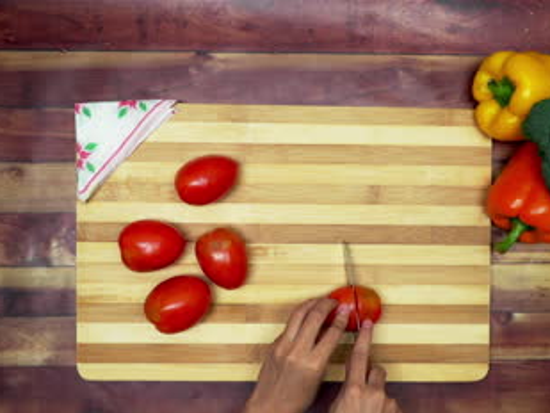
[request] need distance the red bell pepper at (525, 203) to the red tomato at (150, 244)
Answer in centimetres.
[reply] 36.2 centimetres
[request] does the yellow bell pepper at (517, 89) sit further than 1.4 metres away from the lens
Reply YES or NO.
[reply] NO
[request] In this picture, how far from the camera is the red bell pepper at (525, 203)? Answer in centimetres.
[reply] 71.4 centimetres
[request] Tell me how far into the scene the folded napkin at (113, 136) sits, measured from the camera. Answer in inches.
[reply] 29.3 inches
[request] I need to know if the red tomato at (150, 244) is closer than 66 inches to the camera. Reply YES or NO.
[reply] YES
